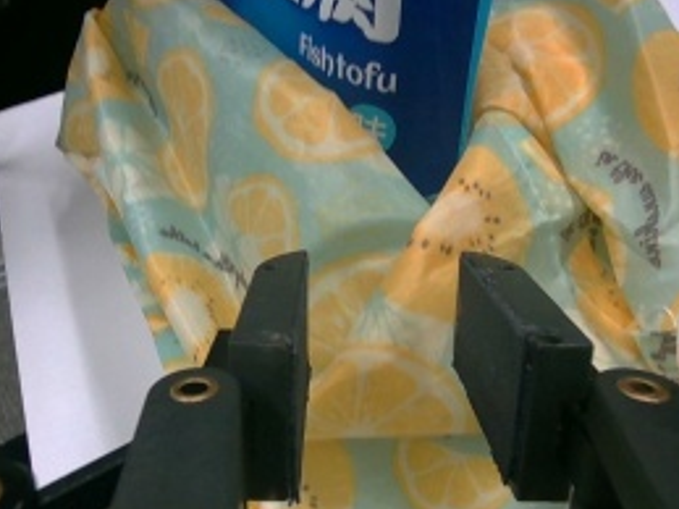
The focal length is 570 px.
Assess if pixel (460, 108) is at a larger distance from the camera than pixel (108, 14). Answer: no
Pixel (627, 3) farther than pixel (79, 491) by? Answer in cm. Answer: Pixel (627, 3) is farther by 9.2 centimetres.
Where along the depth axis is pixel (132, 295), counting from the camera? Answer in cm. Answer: I'd estimate 26.2 centimetres.
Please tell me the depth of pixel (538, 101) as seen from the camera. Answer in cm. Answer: The camera is 16.1 centimetres from pixel (538, 101).
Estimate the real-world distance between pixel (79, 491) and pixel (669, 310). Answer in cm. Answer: About 12.2 centimetres.
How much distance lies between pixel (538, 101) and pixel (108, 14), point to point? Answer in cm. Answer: They're about 17.2 centimetres apart.
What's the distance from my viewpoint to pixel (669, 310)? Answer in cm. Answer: Looks like 12.8 centimetres.
